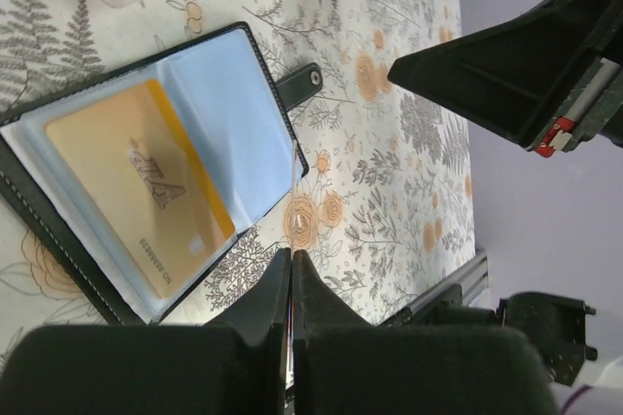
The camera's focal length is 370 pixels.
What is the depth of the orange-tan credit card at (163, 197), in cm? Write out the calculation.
Actual size ≈ 8.5 cm
Edges: (98, 102), (208, 262)
Size in pixels = √((208 − 98)² + (262 − 102)²) = 194 px
Distance = focal length × actual size / size in pixels = 370 × 8.5 / 194 = 16.2 cm
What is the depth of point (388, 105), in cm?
38.7
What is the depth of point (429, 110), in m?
0.487
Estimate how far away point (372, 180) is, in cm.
35.2
